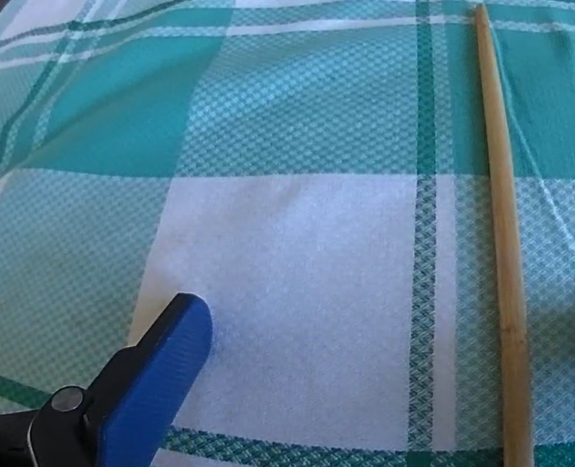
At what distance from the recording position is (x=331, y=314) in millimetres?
116

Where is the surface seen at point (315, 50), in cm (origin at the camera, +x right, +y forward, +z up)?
(0.8, 16.1, 6.7)

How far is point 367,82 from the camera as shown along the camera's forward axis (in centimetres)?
15.0

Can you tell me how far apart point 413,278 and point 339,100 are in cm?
6.6

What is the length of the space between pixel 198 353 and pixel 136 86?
0.368ft

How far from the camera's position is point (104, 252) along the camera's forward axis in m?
0.14

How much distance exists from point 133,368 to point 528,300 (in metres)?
0.09

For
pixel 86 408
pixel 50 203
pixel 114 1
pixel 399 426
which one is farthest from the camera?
pixel 114 1

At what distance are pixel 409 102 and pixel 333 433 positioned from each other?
10.3 cm

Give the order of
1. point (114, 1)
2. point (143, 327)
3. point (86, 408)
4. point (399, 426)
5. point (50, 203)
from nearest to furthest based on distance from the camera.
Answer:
point (86, 408) → point (399, 426) → point (143, 327) → point (50, 203) → point (114, 1)

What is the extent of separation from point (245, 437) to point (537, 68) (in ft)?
0.49

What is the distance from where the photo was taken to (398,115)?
0.14m

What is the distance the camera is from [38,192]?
6.25 inches

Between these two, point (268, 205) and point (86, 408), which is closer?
point (86, 408)

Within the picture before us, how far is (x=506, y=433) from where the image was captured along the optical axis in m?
0.09

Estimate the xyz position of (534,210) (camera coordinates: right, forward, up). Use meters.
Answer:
(0.068, 0.116, 0.005)

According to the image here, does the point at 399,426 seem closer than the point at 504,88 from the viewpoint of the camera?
Yes

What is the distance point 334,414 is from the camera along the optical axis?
0.10m

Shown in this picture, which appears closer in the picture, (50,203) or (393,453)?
(393,453)

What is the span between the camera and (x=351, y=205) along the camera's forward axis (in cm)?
12.9

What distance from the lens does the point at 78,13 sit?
0.716 ft

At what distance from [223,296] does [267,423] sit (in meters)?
0.04

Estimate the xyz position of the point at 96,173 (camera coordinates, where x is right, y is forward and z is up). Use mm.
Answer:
(-70, 156, 19)
